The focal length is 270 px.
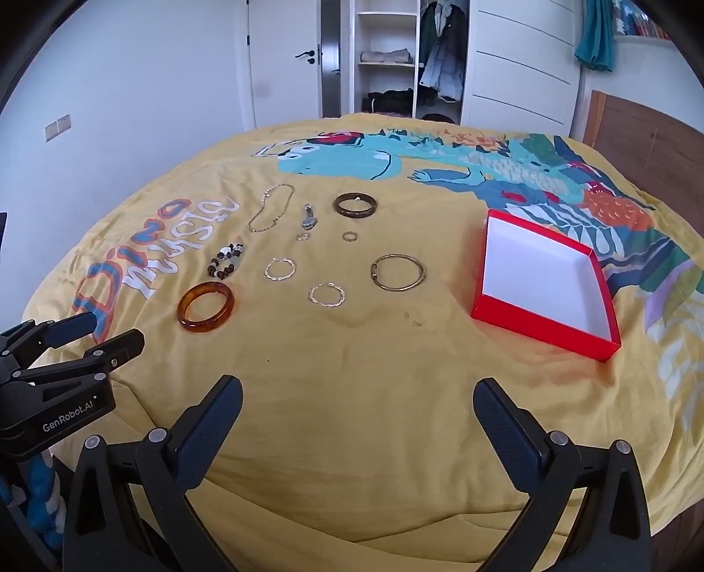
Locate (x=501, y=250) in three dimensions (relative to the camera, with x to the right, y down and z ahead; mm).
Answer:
(216, -75, 363)

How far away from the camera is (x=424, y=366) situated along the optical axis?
0.784ft

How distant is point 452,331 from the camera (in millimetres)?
265

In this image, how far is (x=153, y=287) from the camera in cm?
30.1

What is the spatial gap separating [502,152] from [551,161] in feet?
0.70

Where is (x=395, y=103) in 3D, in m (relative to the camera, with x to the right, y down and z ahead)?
(0.239, -1.247, 1.382)

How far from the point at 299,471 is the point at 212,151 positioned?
1.13 metres

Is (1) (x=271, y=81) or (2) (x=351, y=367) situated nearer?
(2) (x=351, y=367)

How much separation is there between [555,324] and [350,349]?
220 millimetres

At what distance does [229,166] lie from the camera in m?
0.64

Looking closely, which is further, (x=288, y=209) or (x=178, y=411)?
(x=288, y=209)

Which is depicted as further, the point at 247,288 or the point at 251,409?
the point at 247,288

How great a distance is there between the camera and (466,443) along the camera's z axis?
0.19 m

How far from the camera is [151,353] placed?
232mm

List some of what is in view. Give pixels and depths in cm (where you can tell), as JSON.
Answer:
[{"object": "chain necklace", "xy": [270, 207]}, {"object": "empty red box", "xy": [546, 281], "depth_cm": 32.2}]

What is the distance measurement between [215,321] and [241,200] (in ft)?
1.06

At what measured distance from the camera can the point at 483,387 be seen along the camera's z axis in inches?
3.65

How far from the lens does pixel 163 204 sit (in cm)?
51.1
